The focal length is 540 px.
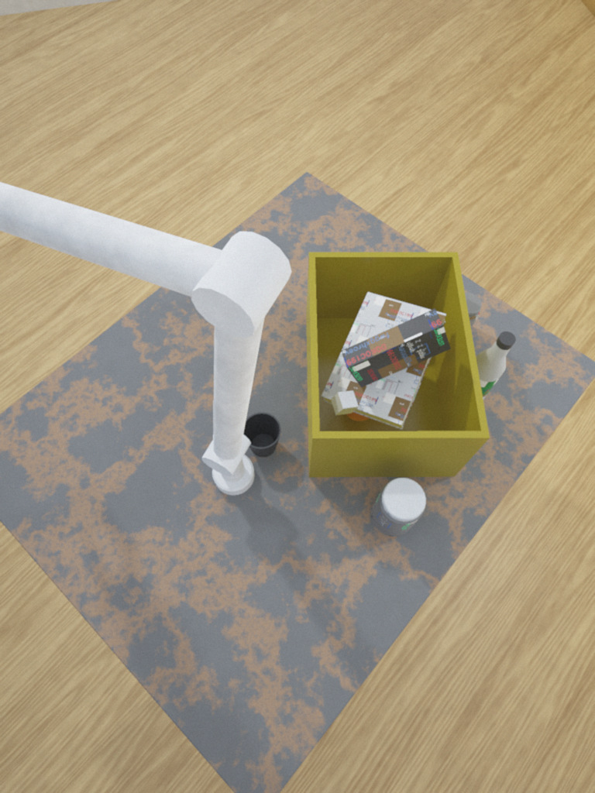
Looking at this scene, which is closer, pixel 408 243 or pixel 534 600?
pixel 408 243

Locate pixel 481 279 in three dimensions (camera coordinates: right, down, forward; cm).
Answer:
(84.5, -53.9, 248.3)

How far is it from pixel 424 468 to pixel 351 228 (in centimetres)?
67.9

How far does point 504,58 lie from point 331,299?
289.2 cm

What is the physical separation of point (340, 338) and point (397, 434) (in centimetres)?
39.6

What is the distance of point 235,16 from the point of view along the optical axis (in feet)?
10.96

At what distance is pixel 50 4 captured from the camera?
3.34 metres

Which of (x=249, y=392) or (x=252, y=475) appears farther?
(x=252, y=475)

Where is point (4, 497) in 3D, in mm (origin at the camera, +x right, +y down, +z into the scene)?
(-589, 203, 1086)

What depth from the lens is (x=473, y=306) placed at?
1.17 metres

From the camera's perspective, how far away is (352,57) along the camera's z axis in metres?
3.18

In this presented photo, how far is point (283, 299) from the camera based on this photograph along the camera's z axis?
1.30m

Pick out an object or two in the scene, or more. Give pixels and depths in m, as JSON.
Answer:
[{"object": "block", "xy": [344, 403], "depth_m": 0.985}, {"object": "box", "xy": [397, 348], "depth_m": 0.938}]

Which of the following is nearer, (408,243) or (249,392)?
(249,392)

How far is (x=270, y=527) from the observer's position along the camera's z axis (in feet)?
3.49

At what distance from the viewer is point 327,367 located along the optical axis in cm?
121.9

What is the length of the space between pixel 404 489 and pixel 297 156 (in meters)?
2.34

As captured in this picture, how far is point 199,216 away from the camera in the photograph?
2.63m
